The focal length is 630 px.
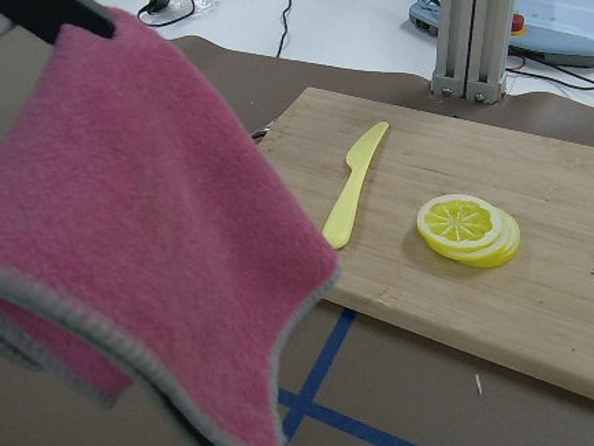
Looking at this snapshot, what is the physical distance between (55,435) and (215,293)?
223mm

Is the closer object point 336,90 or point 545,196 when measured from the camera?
point 545,196

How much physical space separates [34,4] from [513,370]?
1.126 ft

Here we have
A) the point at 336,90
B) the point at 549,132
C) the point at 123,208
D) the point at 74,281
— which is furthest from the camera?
the point at 336,90

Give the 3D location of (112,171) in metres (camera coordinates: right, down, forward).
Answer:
(-0.064, -0.018, 0.218)

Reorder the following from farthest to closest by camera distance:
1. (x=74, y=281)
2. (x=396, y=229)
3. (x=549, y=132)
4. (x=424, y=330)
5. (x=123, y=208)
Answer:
(x=549, y=132) → (x=396, y=229) → (x=424, y=330) → (x=123, y=208) → (x=74, y=281)

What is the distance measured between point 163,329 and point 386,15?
93.1 cm

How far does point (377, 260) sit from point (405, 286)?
3.2 centimetres

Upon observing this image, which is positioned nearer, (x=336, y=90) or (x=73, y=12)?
(x=73, y=12)

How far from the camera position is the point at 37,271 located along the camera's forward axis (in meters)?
0.186

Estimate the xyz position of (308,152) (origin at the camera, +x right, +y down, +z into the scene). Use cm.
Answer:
(1.0, -6.4, 57.3)

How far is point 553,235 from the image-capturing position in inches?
18.61

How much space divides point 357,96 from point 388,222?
212 mm

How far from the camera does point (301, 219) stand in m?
0.275

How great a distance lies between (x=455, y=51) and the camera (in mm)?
609

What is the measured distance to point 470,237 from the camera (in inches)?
17.86

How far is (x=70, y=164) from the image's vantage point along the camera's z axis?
208 millimetres

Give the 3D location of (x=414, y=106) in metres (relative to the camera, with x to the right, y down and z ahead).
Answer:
(0.117, -0.118, 0.636)

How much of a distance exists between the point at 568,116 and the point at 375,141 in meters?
0.189

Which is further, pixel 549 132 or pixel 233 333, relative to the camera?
pixel 549 132

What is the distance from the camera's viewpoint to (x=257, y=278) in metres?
0.265

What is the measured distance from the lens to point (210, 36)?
1039 millimetres

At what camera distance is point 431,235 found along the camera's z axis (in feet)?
1.488
